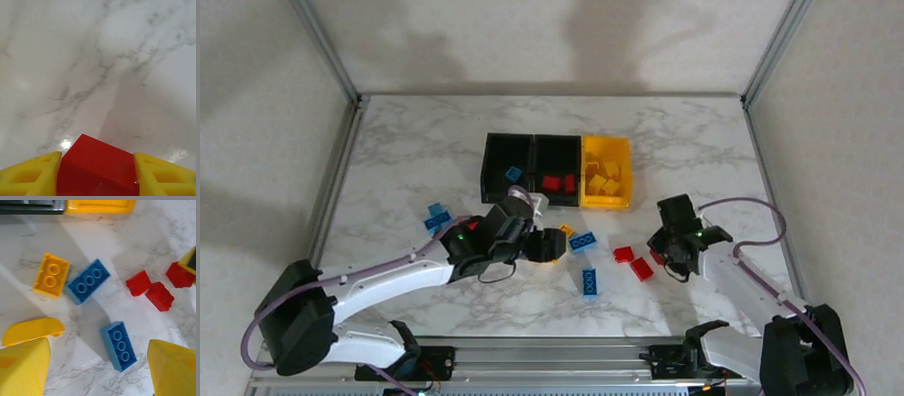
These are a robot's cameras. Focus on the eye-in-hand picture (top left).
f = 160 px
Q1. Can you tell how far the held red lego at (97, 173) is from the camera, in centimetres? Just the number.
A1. 8.7

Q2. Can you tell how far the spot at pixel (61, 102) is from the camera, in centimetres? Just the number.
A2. 14.0

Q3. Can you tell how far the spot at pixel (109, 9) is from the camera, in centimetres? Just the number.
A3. 12.1

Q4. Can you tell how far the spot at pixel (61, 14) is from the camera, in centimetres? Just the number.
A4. 13.1

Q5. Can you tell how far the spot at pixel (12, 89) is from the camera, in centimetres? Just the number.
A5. 15.2

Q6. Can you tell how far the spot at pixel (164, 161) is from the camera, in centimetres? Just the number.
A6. 7.7

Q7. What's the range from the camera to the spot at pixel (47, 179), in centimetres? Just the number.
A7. 6.9

